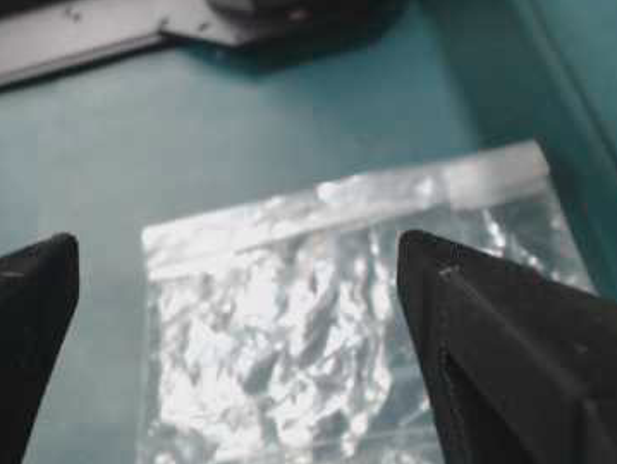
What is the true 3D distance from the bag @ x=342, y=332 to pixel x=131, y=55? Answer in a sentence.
The distance separating the bag @ x=342, y=332 and pixel x=131, y=55 is roughly 13.2 inches.
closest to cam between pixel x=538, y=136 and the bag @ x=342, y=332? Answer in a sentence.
Pixel x=538, y=136 and the bag @ x=342, y=332 differ in depth, and the closer of them is the bag @ x=342, y=332.
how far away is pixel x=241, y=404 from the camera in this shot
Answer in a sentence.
From the lens, pixel x=241, y=404 is about 20.0 inches away.
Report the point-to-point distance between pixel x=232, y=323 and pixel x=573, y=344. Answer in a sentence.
The 3D distance between pixel x=232, y=323 and pixel x=573, y=344 comes to 18.2 inches.
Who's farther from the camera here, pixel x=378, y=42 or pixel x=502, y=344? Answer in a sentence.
Between pixel x=378, y=42 and pixel x=502, y=344, the more distant from the lens is pixel x=378, y=42.
